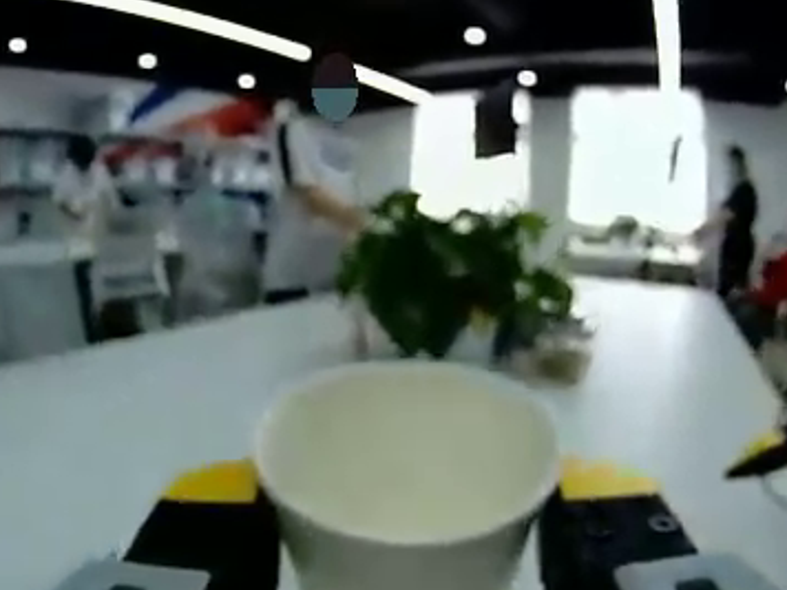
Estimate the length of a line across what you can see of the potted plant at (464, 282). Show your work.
Actual size ≈ 38.1 cm
Edges: (343, 262), (572, 300)
Size in the image = √((572 - 343)² + (300 - 262)²) = 232 px
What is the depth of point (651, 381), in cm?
72.1
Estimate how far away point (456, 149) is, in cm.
597.0
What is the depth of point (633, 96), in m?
4.710
